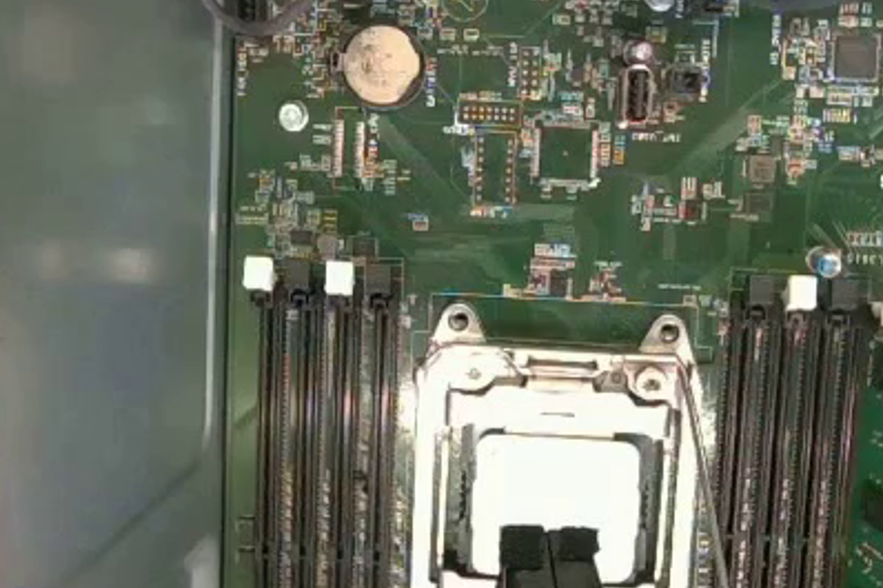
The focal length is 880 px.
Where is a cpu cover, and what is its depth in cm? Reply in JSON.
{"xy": [551, 384], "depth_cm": 23.0}
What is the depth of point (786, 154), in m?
0.230
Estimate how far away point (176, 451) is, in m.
0.213
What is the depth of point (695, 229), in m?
0.232
